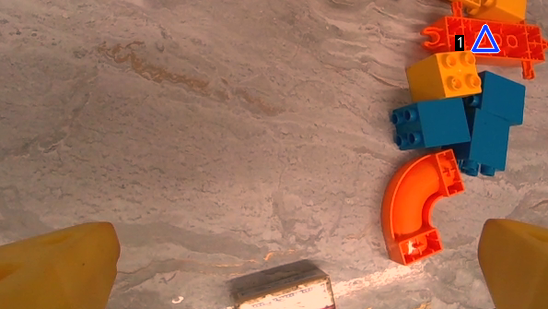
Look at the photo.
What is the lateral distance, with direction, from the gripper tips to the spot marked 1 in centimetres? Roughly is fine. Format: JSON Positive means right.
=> {"right_cm": 15}
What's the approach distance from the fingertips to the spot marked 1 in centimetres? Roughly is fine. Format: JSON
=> {"value_cm": 22}
